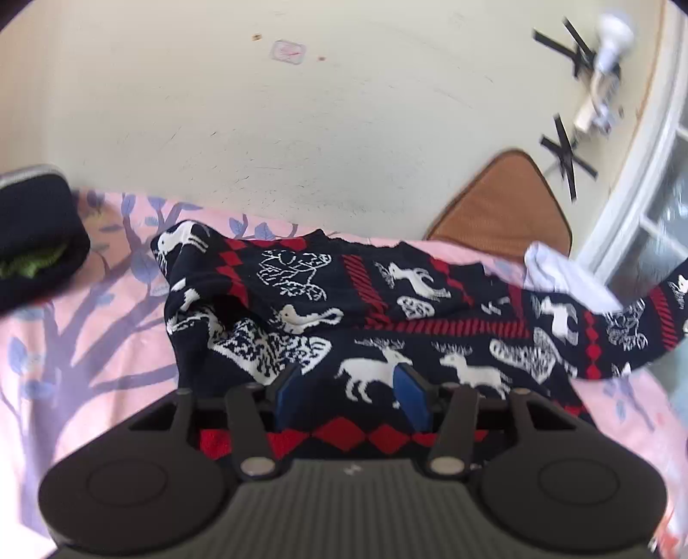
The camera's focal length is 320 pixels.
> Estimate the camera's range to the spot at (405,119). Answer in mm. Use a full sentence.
From where the picture was taken, the spot at (405,119) is about 372mm away.
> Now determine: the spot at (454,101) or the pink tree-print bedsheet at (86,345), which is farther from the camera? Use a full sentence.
Of the spot at (454,101) and the pink tree-print bedsheet at (86,345), the one sitting further away is the spot at (454,101).
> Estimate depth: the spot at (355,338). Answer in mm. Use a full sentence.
The estimated depth of the spot at (355,338) from the camera is 247mm.
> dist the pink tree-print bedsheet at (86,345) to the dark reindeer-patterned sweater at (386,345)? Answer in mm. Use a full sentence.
The segment joining the pink tree-print bedsheet at (86,345) and the dark reindeer-patterned sweater at (386,345) has a length of 226mm.
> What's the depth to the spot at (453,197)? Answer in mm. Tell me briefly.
Measured from the camera, the spot at (453,197) is 470mm away.
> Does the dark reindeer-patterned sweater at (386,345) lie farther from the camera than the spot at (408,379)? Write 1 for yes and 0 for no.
1
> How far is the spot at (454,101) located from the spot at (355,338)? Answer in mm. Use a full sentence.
A straight line from the spot at (454,101) to the spot at (355,338) would be 356mm long.
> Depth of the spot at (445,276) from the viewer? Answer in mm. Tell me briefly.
The scene depth at the spot at (445,276) is 380mm.
